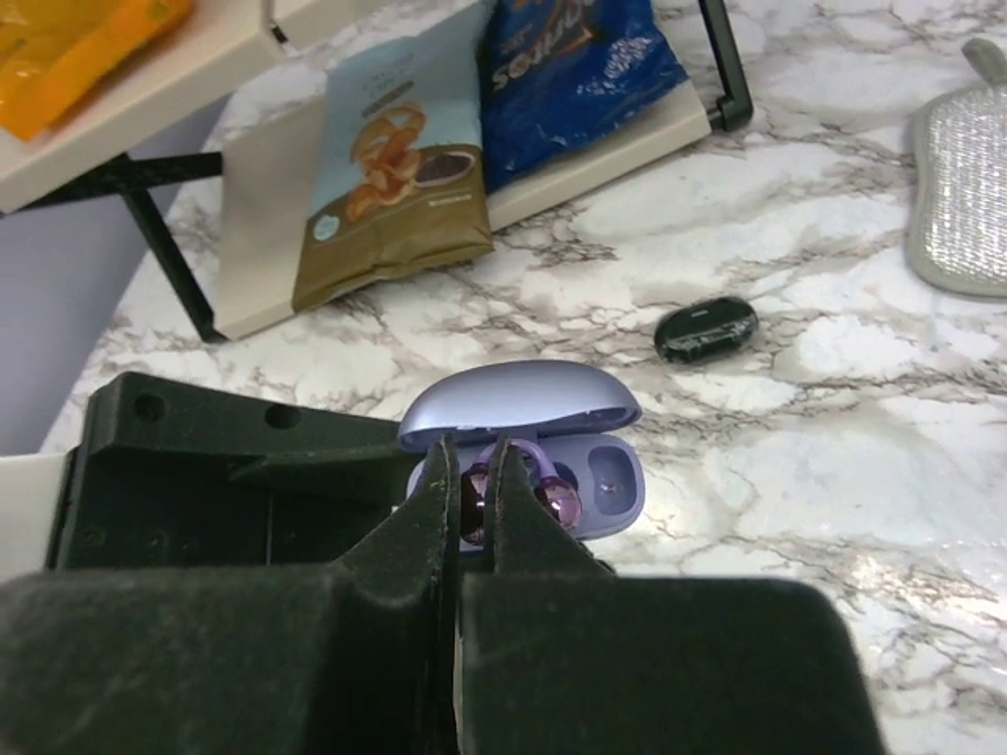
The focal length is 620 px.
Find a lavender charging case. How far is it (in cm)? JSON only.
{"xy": [557, 405], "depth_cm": 14.7}
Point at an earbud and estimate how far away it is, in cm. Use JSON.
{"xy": [560, 499], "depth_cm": 16.1}
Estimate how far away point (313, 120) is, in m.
0.631
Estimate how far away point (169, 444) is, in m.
0.155
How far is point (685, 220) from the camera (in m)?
0.461
